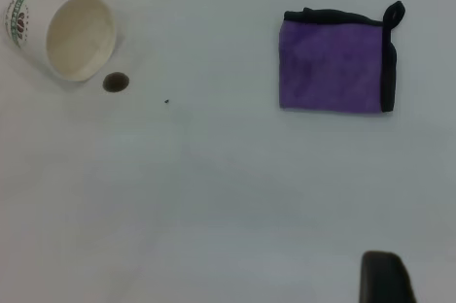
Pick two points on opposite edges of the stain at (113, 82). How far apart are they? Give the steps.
Real span: about 2.6 cm
Opposite edges: (103, 82), (128, 82)
Span in pixels = 128 - 103 = 25 px
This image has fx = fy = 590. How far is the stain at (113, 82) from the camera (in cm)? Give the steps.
Depth = focal length * real span / span in pixels = 590 * 2.6 / 25 = 61.4 cm
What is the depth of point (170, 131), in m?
0.568
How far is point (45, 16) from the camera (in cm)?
55.2
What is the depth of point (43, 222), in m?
0.527
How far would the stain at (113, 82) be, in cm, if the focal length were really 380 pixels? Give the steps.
Depth = focal length * real span / span in pixels = 380 * 2.6 / 25 = 39.5 cm
